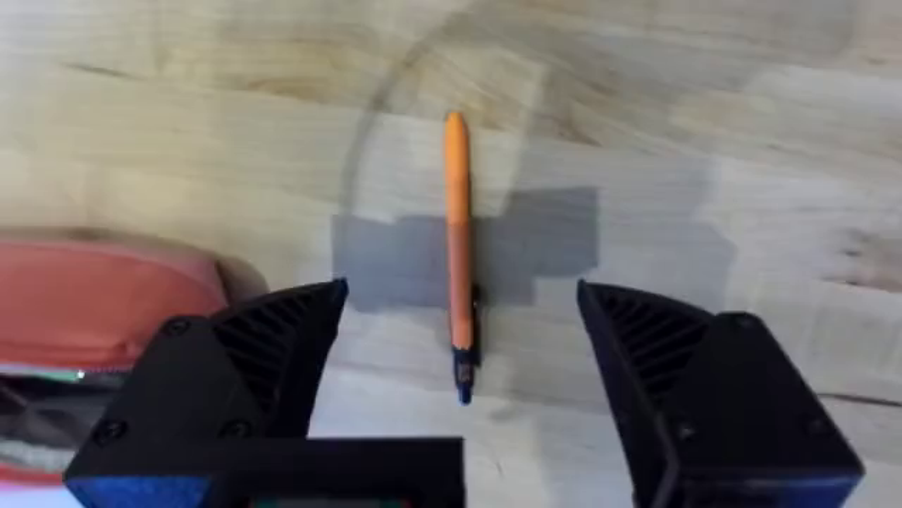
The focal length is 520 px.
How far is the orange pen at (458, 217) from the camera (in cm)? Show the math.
Physical size ≈ 14.7 cm
Endpoints: (454, 112), (466, 403)
Apparent size = √((466 − 454)² + (403 − 112)²) = 291 px
Distance from the camera = focal length × physical size ÷ apparent size = 520 × 14.7 ÷ 291 = 26.3 cm
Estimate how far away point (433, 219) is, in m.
0.250
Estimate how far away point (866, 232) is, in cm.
23.5
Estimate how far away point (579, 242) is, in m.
0.247
